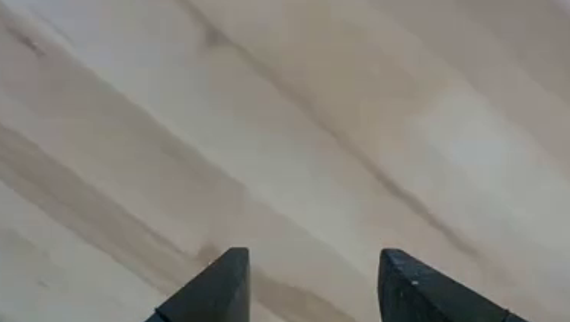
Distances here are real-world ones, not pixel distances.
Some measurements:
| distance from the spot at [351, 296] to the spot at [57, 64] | 16.3cm. |
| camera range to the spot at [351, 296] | 22.9cm. |
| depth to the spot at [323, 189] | 21.5cm. |
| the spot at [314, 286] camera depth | 22.8cm. |
